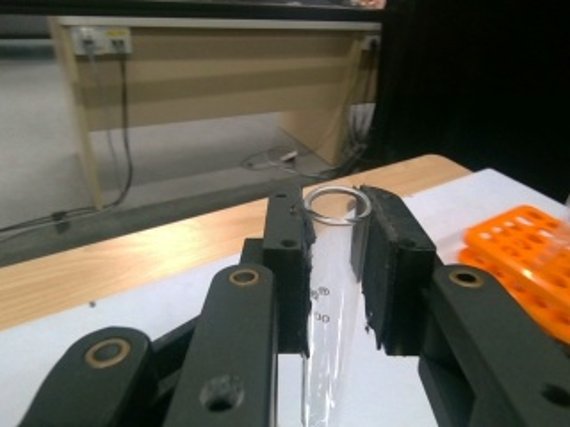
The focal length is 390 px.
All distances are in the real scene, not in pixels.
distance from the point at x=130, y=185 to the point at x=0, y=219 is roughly 1.6 feet
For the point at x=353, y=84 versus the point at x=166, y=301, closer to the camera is the point at x=166, y=301.
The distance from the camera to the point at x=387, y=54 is 4.6 feet.
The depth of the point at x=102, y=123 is 4.6 feet.
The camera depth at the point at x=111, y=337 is 0.2 feet.
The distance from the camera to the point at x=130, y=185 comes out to 5.6 feet.
